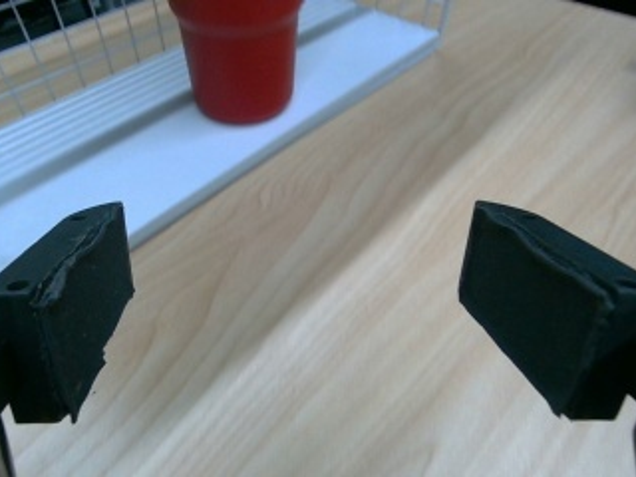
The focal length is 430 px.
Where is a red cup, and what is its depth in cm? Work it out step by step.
Position in the image: (237, 54)
Opposite edges: (187, 62), (293, 62)
Size in the image = 293 - 187 = 106 px
Real size ≈ 6.9 cm
Depth = focal length × real size / size in the image = 430 × 6.9 / 106 = 28.0 cm
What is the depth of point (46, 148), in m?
0.301
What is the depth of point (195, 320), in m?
0.218
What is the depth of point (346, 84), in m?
0.338
